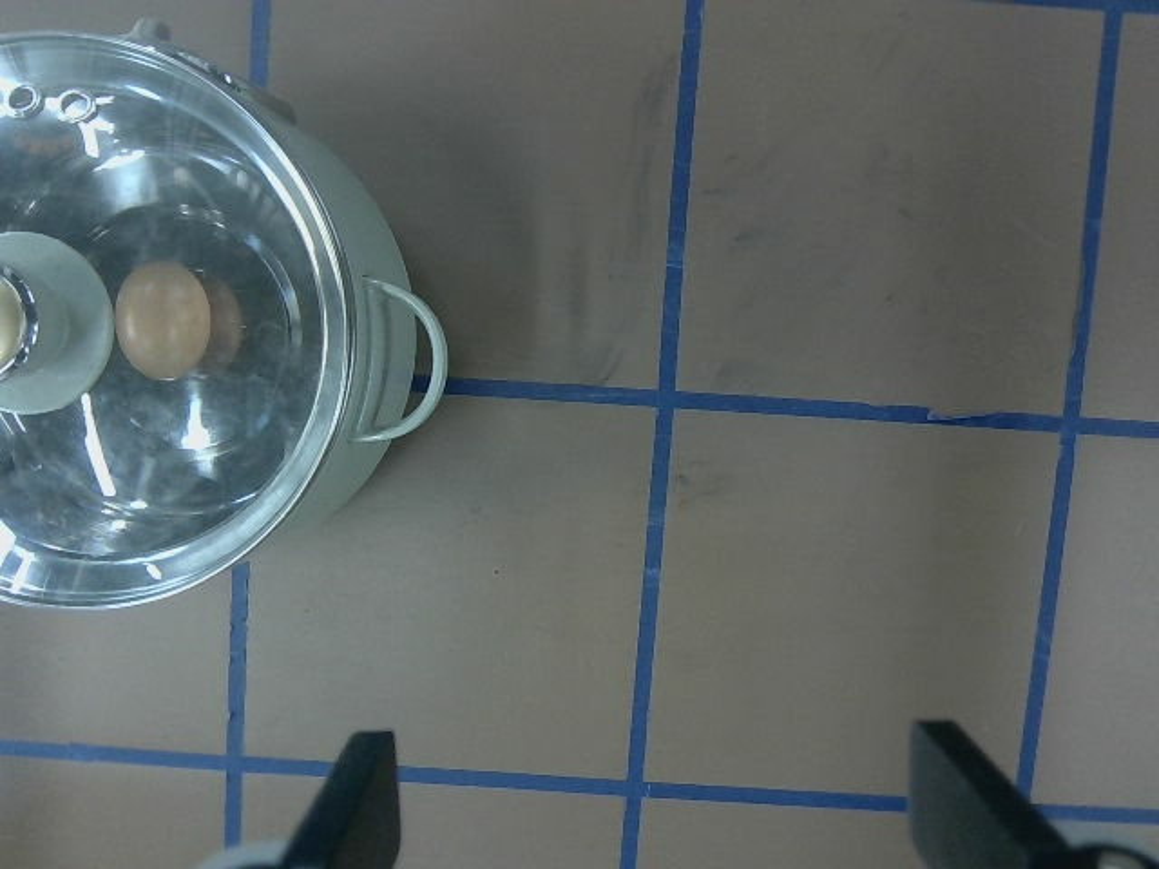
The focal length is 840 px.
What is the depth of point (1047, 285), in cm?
47.7
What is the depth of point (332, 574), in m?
0.495
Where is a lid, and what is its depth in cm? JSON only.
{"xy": [174, 326], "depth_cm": 40.3}
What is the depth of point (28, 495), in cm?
39.2
